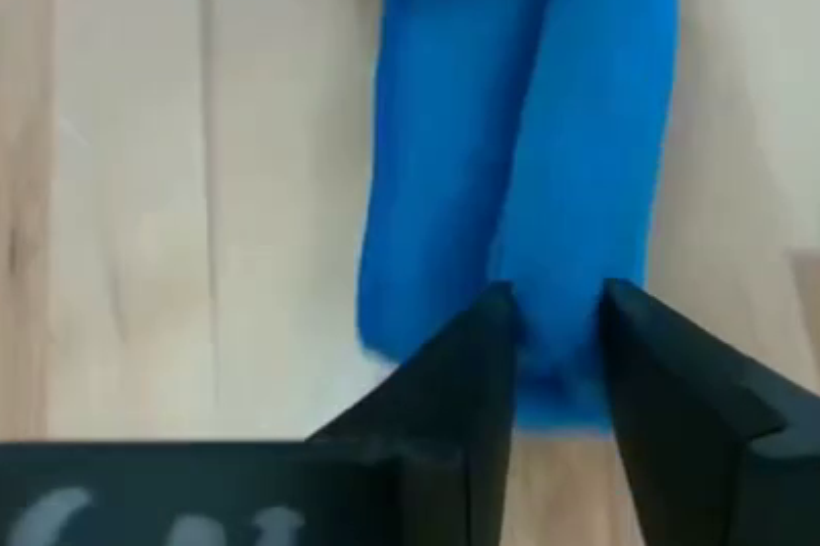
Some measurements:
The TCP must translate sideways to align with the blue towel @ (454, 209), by 1.8 cm left.
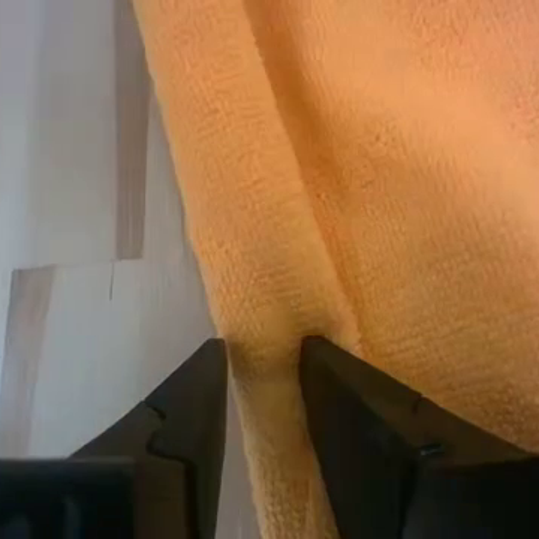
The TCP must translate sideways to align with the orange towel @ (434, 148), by 3.8 cm right.
